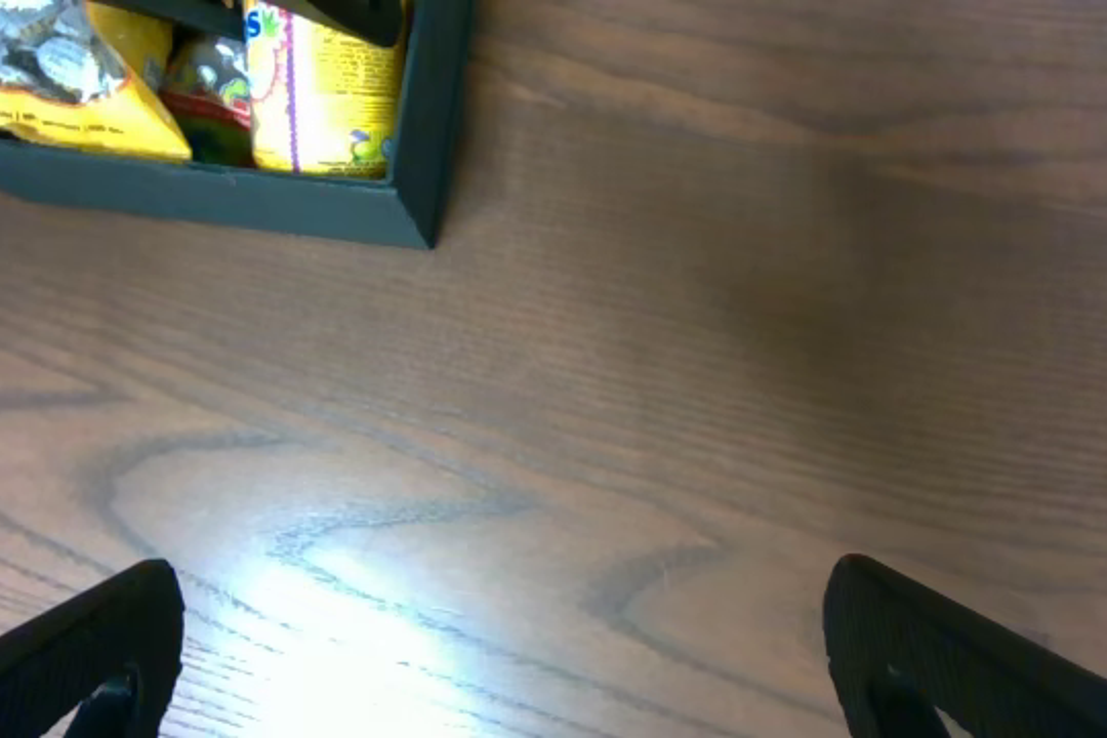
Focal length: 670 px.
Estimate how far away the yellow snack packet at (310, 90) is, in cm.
23.1
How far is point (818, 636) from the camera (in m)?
0.272
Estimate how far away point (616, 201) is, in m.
0.300
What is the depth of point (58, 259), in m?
0.314
